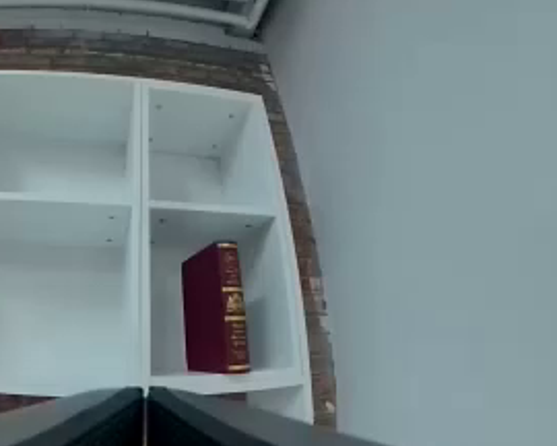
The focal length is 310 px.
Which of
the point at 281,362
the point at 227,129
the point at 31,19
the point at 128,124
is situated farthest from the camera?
the point at 31,19

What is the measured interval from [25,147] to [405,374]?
3.686 feet

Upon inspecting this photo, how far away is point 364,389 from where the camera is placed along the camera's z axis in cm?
83.2

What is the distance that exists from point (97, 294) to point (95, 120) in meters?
0.435

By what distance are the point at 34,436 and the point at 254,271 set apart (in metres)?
0.645

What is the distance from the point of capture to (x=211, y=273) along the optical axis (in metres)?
0.532

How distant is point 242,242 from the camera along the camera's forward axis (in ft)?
2.446

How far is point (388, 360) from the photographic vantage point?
782 mm

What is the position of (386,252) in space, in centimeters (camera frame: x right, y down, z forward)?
(27.7, 7.3, 83.2)

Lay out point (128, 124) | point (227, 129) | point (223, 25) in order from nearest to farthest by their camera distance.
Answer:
point (128, 124) → point (227, 129) → point (223, 25)

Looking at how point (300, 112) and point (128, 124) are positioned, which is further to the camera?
point (300, 112)

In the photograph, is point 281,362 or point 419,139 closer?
point 281,362

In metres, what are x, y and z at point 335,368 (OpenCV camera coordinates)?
(0.191, 0.431, 0.937)

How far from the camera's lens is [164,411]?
90 mm

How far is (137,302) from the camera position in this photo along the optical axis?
1.436 ft

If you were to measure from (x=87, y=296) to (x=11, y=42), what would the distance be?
108.5 cm

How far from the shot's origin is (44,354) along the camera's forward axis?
497mm

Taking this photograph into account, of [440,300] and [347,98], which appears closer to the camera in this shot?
[440,300]

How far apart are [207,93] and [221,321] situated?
0.507 m

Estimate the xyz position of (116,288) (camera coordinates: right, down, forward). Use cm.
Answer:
(-36.4, 15.3, 63.9)

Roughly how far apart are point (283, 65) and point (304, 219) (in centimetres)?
66.6

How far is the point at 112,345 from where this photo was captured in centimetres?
58.5

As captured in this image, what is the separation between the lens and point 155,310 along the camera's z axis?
0.660 m
